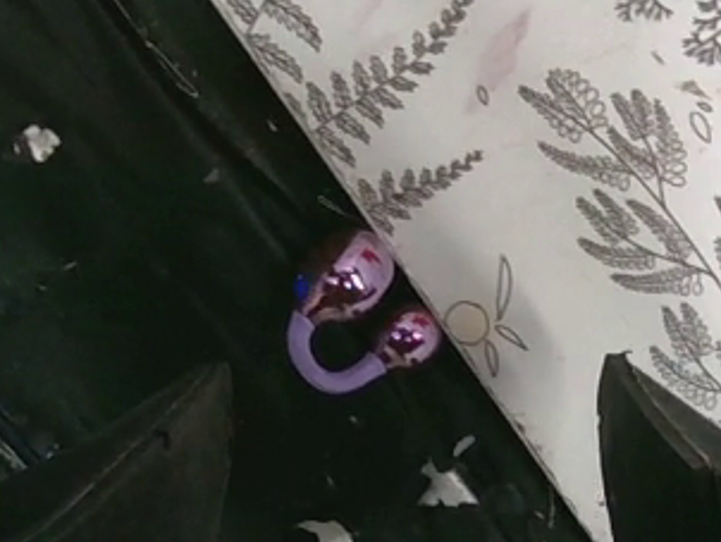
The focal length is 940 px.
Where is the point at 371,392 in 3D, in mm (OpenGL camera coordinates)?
(2, -23, -175)

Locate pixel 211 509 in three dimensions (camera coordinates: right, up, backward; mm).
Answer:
(-22, -35, -140)

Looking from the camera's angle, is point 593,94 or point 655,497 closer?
point 655,497

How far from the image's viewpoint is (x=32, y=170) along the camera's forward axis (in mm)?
163

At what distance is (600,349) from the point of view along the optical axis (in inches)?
6.77

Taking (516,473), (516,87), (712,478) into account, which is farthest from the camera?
(516,473)

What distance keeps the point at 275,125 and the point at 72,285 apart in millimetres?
45

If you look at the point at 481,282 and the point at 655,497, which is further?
the point at 481,282

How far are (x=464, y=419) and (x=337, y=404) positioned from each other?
0.024 m

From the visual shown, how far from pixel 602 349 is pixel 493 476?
33mm

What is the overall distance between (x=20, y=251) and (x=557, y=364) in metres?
0.097

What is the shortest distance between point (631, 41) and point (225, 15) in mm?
68

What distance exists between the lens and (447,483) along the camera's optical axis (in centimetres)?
18.1

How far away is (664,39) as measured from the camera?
0.158m

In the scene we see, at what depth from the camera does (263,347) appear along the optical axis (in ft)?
0.565

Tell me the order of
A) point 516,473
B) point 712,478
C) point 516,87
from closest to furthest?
1. point 712,478
2. point 516,87
3. point 516,473

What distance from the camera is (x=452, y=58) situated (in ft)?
0.517

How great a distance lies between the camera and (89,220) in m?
0.165

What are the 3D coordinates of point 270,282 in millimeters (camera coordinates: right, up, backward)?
(-16, -2, -169)

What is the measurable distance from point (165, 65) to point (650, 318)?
9.7cm

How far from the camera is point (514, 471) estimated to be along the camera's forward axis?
0.180 meters

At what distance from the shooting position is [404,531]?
18.3 centimetres

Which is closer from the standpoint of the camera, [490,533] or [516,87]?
[516,87]
